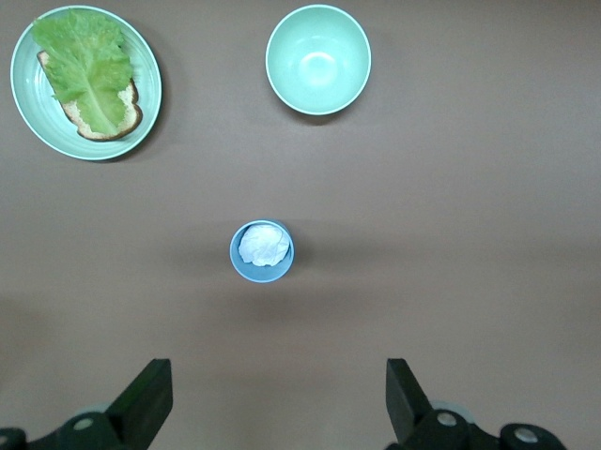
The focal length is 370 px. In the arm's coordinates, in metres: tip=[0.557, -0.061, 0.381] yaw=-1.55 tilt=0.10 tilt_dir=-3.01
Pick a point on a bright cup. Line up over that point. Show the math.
Bright cup: at (266, 274)
Spot straight below the gripper: (293, 222)
Gap right in the image ≈ -0.038 m
Gap up in the image ≈ -0.062 m
Image right, in the arm's axes = (cos(yaw), sin(yaw)) = (cos(-1.55), sin(-1.55)) = (0.021, -1.000)
Image up, in the arm's axes = (-sin(yaw), cos(yaw)) = (1.000, 0.021)
Move = gap right · image right + gap up · image up = -0.038 · (0.021, -1.000) + (-0.062) · (1.000, 0.021) = (-0.063, 0.037) m
Goal = tip + move = (0.557, -0.061) + (-0.063, 0.037) = (0.494, -0.024) m
Length of the move = √((-0.063)² + 0.037²) = 0.073 m
Lined up before the move (within 0.02 m)? 0.073 ≥ 0.02, so no
